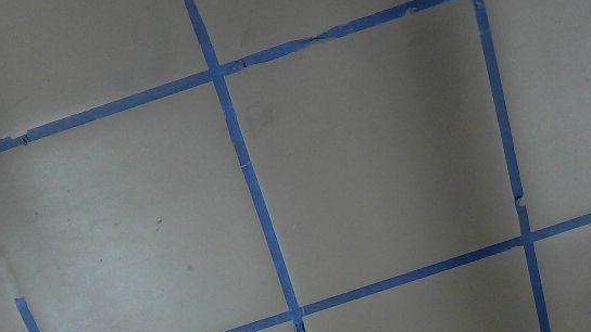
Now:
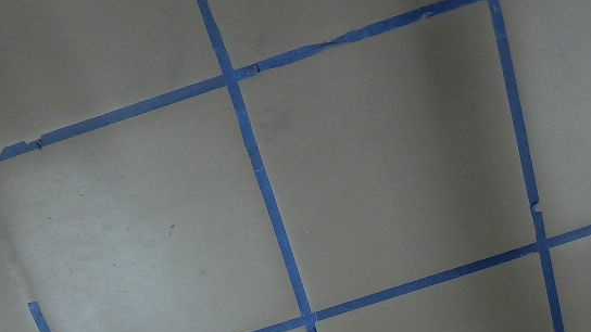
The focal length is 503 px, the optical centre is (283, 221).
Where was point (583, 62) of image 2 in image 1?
[566, 57]
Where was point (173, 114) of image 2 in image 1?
[159, 109]
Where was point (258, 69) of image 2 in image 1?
[243, 65]
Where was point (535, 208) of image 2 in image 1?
[519, 202]
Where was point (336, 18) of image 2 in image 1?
[321, 14]
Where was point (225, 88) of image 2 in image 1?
[211, 83]
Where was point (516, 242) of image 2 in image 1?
[501, 236]
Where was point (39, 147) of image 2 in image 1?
[25, 142]
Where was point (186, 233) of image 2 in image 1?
[173, 228]
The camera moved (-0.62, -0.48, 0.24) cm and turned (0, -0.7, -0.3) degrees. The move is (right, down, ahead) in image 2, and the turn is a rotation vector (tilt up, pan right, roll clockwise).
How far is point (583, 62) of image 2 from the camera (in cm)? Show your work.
In image 1: (566, 57)
Lens distortion: small
With the camera's turn undone = (566, 57) rotated by (0, 0.7, 0.3) degrees = (575, 57)
Shift in x = 575 - 583 = -8 px, too small to triangulate
Depth by eye ≈ 44.9 cm
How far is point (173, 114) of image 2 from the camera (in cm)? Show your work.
In image 1: (159, 109)
Lens distortion: small
With the camera's turn undone = (159, 109) rotated by (0, 0.7, 0.3) degrees = (166, 109)
Shift in x = 166 - 173 = -7 px, too small to triangulate
Depth by eye ≈ 44.3 cm
